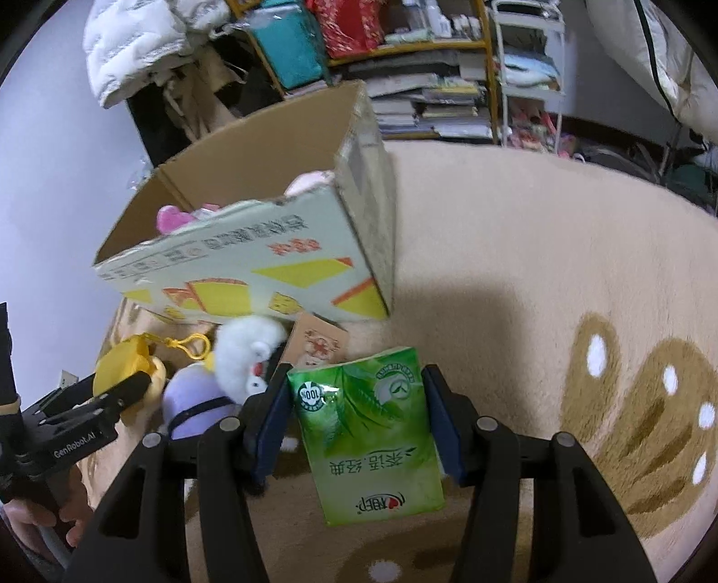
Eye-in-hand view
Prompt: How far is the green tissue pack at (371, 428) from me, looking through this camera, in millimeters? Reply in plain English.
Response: The green tissue pack at (371, 428) sits about 91 millimeters away.

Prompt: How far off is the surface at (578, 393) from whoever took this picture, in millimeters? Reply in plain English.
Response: 125 millimeters.

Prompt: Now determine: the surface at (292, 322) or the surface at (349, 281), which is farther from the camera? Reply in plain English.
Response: That's the surface at (292, 322).

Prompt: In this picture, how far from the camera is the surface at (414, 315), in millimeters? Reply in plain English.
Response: Around 184 millimeters.

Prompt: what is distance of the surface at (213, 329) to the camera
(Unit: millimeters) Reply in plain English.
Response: 226 millimeters from the camera.

